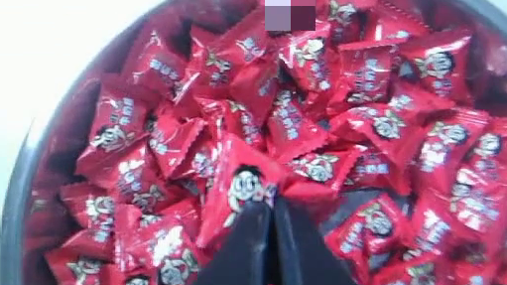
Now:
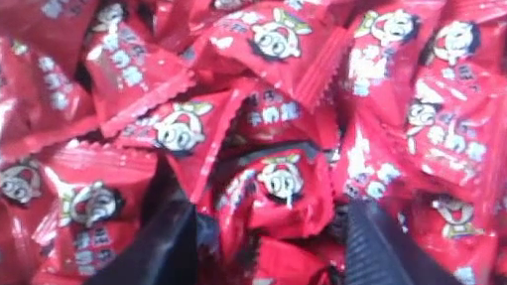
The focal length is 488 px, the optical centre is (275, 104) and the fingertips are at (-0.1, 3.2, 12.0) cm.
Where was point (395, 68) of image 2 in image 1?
[449, 159]
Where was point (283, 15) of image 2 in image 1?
[390, 114]
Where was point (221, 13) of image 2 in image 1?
[351, 105]
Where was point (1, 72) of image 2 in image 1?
[224, 122]
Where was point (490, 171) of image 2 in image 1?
[499, 226]
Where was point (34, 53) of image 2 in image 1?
[240, 112]
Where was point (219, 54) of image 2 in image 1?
[353, 129]
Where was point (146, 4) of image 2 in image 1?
[301, 92]
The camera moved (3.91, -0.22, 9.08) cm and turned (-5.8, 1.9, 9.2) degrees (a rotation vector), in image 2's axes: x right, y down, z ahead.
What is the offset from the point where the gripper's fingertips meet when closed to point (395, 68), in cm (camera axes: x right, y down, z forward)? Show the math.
Match in image 1: (449, 159)
Lens distortion: small
With the camera's turn undone = (449, 159) rotated by (5.8, -1.9, -9.2) degrees = (433, 82)
Parallax in x = 433 - 395 = 38 px
Pixels from centre = 433 - 275 = 158 px
Depth = (focal length * move right - pixels from centre * move ahead) / parallax = (488 * 3.91 - 158 * 9.08) / 38 = (1908.08 - 1434.64) / 38 = 473.44 / 38 = 12.5 cm
Right of the camera = (x - centre x) * depth / focal length = (395 - 275) * 12.5 / 488 = 3.1 cm
Down from the camera = (y - centre y) * depth / focal length = (68 - 104) * 12.5 / 488 = -0.9 cm
Offset = (right, down, depth) - fingertips = (3.1, -0.9, 12.5) - (-0.1, 3.2, 12.0) = (3.2, -4.1, 0.5) cm
Between the fingers? no
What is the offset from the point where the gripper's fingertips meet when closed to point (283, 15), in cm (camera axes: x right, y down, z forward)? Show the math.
Match in image 1: (390, 114)
Lens distortion: small
With the camera's turn undone = (390, 114) rotated by (5.8, -1.9, -9.2) degrees = (370, 48)
Parallax in x = 370 - 283 = 87 px
Pixels from centre = 370 - 275 = 95 px
Depth = (focal length * move right - pixels from centre * move ahead) / parallax = (488 * 3.91 - 95 * 9.08) / 87 = (1908.08 - 862.6) / 87 = 1045.48 / 87 = 12.0 cm
Right of the camera = (x - centre x) * depth / focal length = (283 - 275) * 12.0 / 488 = 0.2 cm
Down from the camera = (y - centre y) * depth / focal length = (15 - 104) * 12.0 / 488 = -2.2 cm
Offset = (right, down, depth) - fingertips = (0.2, -2.2, 12.0) - (-0.1, 3.2, 12.0) = (0.3, -5.4, 0.0) cm
Between the fingers? no
